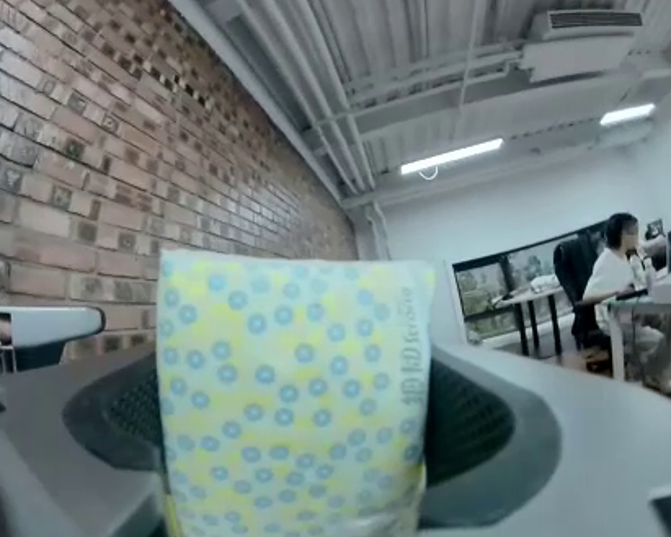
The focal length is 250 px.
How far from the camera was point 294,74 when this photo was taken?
1417 mm

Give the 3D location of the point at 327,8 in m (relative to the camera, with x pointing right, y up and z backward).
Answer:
(0.018, 1.727, -1.115)

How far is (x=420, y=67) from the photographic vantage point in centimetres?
166.4

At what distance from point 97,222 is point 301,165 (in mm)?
1732

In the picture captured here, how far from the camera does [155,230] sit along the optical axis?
0.556 meters

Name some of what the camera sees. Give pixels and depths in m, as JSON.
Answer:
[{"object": "pack", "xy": [291, 403], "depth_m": 0.069}]

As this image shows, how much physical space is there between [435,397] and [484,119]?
3.326 meters

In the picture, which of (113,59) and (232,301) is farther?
(113,59)

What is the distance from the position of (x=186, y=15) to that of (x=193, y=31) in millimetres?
89

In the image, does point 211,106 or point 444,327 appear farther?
point 444,327

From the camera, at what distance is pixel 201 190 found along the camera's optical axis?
2.458 ft

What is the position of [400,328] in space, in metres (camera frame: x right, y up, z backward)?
(0.020, -0.018, -0.076)

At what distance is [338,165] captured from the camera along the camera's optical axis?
2.440 m

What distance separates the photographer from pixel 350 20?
123.1 cm

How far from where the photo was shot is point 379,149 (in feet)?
9.262

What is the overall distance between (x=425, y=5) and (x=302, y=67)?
1.071 metres

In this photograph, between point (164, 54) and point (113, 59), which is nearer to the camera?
point (113, 59)

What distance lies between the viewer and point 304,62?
1169mm
